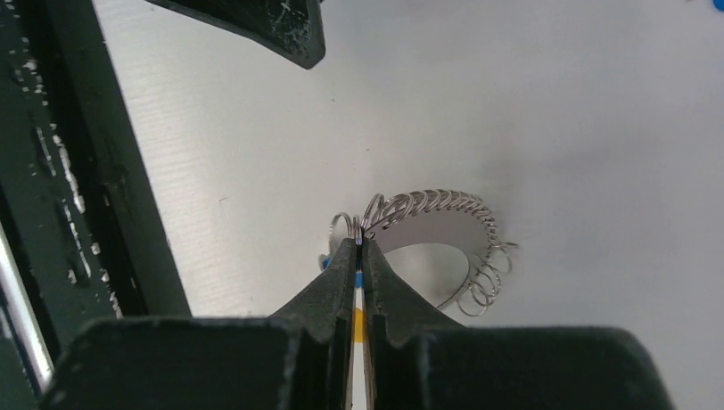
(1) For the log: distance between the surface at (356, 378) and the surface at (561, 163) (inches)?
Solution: about 9.2 inches
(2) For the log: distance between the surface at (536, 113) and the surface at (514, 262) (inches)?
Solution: about 3.9 inches
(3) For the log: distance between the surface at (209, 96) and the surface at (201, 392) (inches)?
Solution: about 9.1 inches
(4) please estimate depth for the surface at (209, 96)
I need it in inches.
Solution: about 9.1 inches
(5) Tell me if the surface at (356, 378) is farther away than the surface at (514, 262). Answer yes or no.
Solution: no
